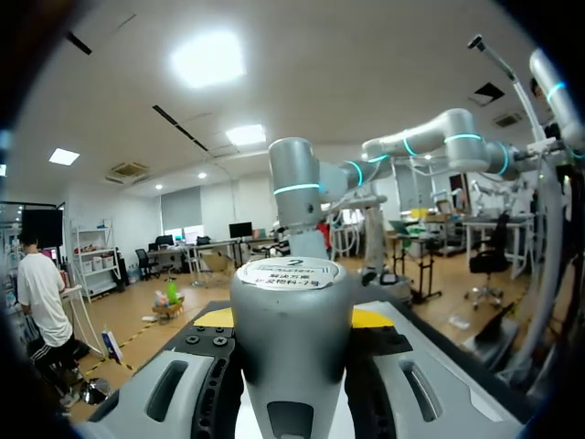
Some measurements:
Which one is closer up, the point at [236, 140] or the point at [389, 100]?
(A) the point at [389, 100]
(B) the point at [236, 140]

(A)

Say how much deeper the point at [306, 104] sits than the point at [266, 358].
(A) 226 centimeters
(B) 494 centimeters
(C) 104 centimeters

(A)

The point at [353, 170] is how far from the camera?
(A) 60 centimeters
(B) 106 centimeters
(C) 323 centimeters
(D) 185 centimeters

(A)

Give me the direct distance from the point at [353, 170] to the point at [175, 246].
(A) 5564 centimeters
(B) 2551 centimeters
(C) 1170 centimeters
(D) 536 centimeters

(D)

